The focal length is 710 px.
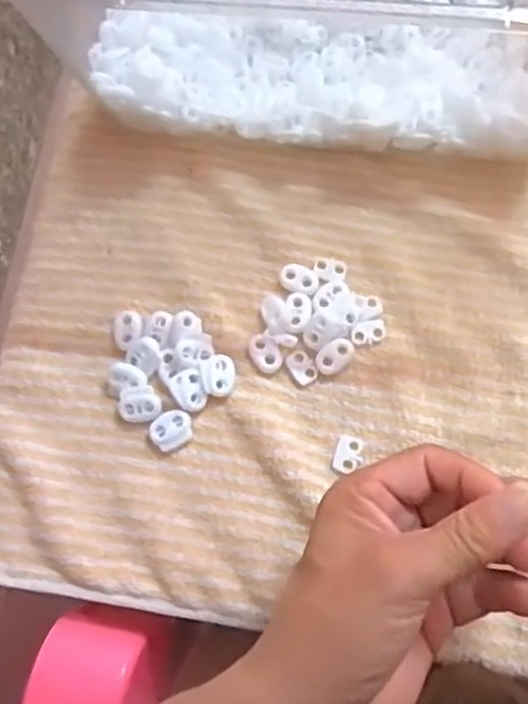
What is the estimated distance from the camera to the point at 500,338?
37.5 centimetres

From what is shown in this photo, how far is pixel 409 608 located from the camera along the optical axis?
10.13 inches

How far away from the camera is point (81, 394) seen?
0.390 metres

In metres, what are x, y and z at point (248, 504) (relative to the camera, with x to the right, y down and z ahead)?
(-0.007, 0.077, 0.364)

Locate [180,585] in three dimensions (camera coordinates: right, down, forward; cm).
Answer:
(-4.0, 11.4, 35.6)

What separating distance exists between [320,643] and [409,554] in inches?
1.77

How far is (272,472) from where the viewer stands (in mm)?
366

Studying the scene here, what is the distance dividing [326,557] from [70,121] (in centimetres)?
30.9

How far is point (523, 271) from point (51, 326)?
0.867 ft

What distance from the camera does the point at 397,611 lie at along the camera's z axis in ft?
0.842

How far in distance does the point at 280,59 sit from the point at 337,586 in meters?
0.313

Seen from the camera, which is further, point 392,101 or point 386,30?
point 386,30

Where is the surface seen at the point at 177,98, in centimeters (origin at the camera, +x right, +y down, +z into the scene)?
(-4.9, -14.5, 40.1)

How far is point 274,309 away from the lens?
386mm

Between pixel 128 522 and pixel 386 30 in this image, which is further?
pixel 386 30

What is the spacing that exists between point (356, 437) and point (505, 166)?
0.597ft

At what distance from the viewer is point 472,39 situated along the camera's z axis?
1.352ft

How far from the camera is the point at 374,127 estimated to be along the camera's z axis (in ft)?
1.250

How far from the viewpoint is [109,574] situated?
14.17 inches

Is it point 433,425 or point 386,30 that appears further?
point 386,30

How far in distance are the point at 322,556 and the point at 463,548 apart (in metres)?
0.056
